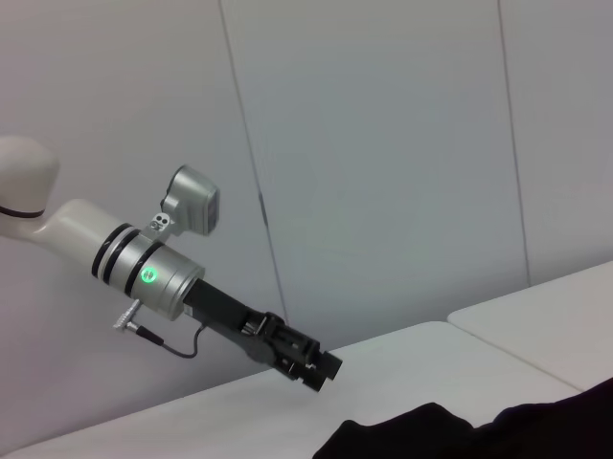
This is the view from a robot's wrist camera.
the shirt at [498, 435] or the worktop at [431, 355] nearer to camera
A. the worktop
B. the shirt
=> B
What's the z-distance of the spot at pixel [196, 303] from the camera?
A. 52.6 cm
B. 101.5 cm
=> A
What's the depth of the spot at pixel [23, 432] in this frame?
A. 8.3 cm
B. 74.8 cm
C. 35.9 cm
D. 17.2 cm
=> B
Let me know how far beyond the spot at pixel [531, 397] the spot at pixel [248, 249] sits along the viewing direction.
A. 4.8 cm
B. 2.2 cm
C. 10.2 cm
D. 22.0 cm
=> D
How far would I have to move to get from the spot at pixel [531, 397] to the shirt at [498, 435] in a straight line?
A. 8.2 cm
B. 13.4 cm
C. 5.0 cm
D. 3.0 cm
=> A
